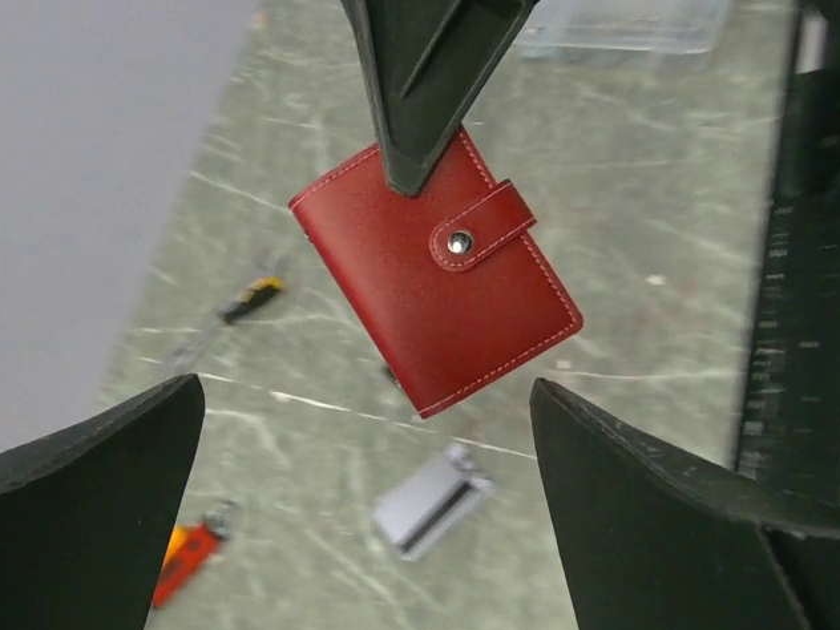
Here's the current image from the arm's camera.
Vertical direction of the card holder at pixel [437, 286] from the silver-grey credit card in the frame: up
the depth move for the silver-grey credit card to reach the card holder at pixel [437, 286], relative to the camera, is closer
